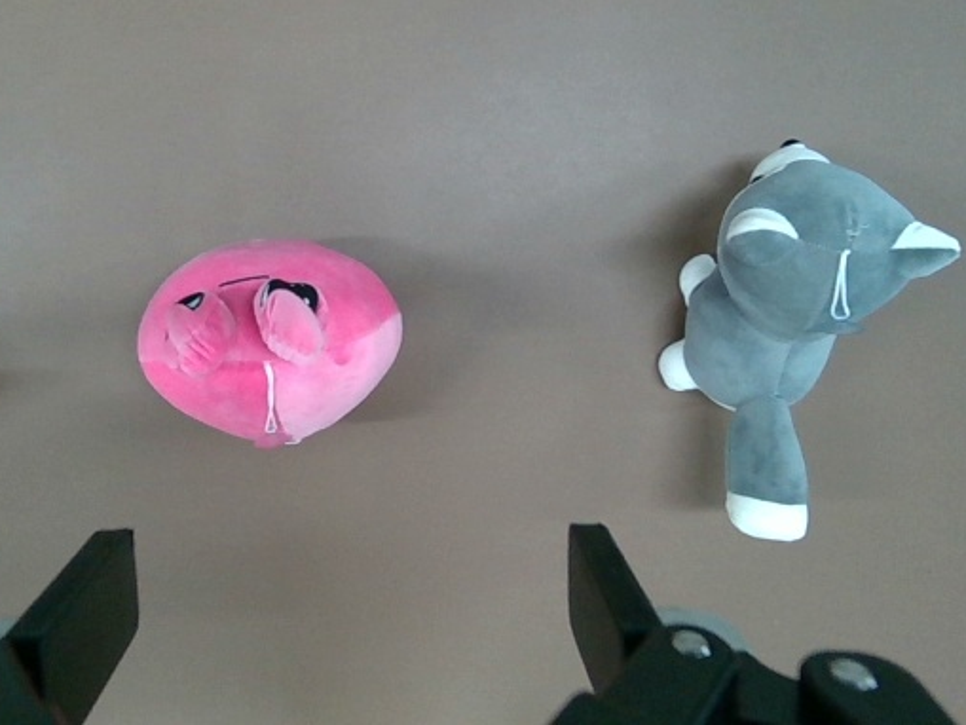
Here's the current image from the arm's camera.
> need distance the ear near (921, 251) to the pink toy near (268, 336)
40.0 centimetres
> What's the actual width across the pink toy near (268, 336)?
16.0 centimetres
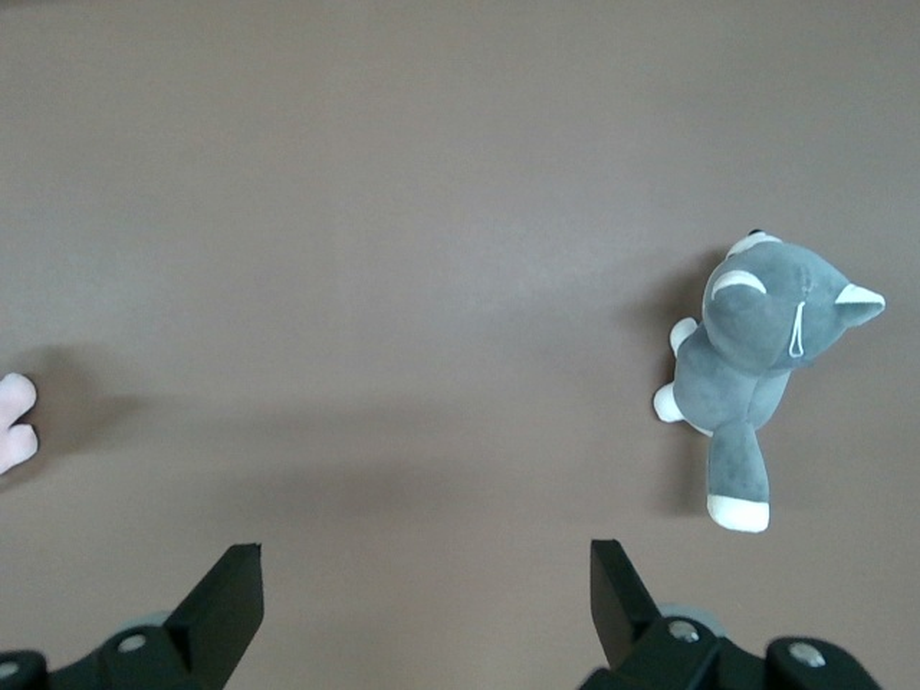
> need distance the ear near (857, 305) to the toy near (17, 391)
80.2 centimetres
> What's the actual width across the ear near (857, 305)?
3.3 centimetres
